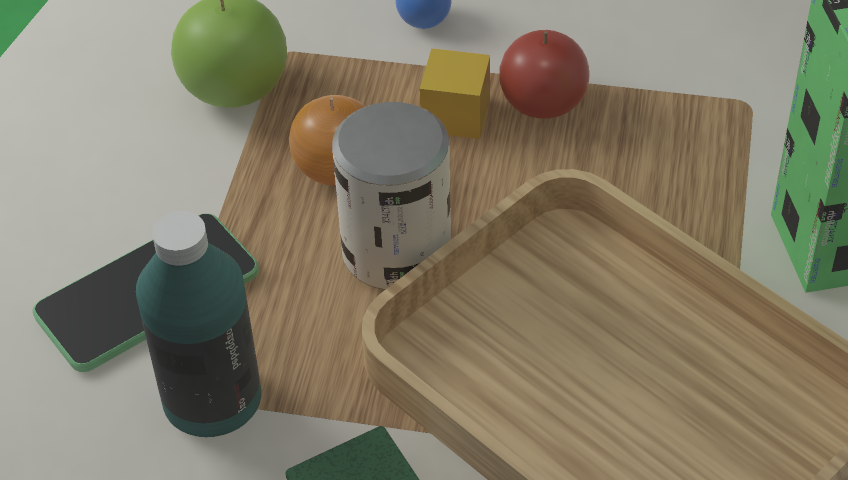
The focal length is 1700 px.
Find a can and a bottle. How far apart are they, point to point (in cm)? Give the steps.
Can: pixel (391, 190), depth ≈ 105.4 cm
Bottle: pixel (198, 330), depth ≈ 97.8 cm
Difference in the image plane ≈ 13.8 cm
Depth difference = 105.4 - 97.8 = 7.6 cm
Straight-line distance = √(difference in the image plane² + depth difference²) = √(13.8² + 7.6²) = 15.8 cm
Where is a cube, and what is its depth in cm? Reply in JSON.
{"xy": [457, 90], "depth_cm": 119.6}
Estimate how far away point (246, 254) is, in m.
1.145
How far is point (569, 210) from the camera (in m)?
1.171
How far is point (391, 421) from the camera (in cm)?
106.0
